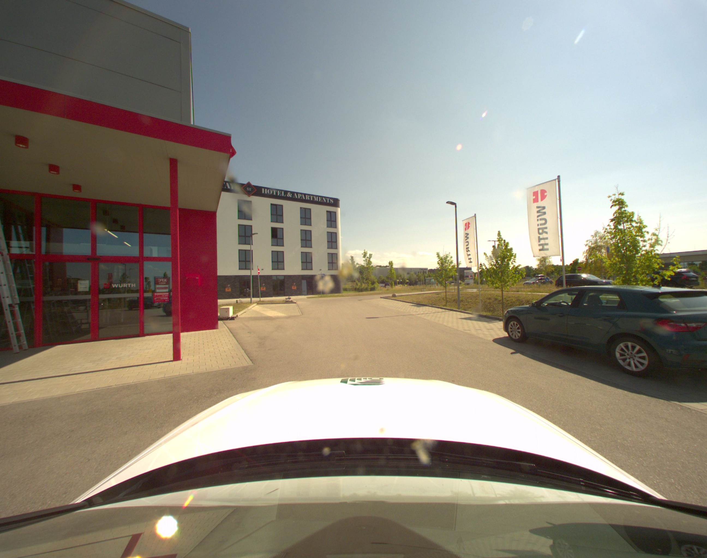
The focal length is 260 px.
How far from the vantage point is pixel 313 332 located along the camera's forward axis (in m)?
8.08

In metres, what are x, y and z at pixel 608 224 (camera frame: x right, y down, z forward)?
(9.81, -2.03, 10.38)

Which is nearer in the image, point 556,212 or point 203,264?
point 203,264

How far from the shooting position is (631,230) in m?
9.97

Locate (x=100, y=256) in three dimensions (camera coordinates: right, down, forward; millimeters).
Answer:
(-7391, -587, 7583)

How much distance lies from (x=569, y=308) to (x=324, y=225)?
3638 cm

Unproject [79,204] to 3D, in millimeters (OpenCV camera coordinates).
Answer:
(-8212, -2126, 7780)

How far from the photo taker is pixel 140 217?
26.4ft

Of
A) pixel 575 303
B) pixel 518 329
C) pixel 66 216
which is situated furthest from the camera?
pixel 66 216

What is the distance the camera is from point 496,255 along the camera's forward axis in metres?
16.3

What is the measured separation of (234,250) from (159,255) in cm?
2617

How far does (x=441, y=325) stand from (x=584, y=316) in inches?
187

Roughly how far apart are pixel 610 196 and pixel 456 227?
6309 mm

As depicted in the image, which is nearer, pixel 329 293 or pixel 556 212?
pixel 556 212

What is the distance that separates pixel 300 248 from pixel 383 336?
31.9m

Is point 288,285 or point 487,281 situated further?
point 288,285

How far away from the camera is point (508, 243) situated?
1636 centimetres

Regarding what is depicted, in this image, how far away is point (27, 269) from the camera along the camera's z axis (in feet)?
23.2

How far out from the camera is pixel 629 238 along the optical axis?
9799mm

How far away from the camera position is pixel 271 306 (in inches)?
772

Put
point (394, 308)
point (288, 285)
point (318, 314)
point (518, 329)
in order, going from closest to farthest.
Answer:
point (518, 329), point (318, 314), point (394, 308), point (288, 285)

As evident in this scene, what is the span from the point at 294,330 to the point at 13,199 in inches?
335

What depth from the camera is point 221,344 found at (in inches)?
259
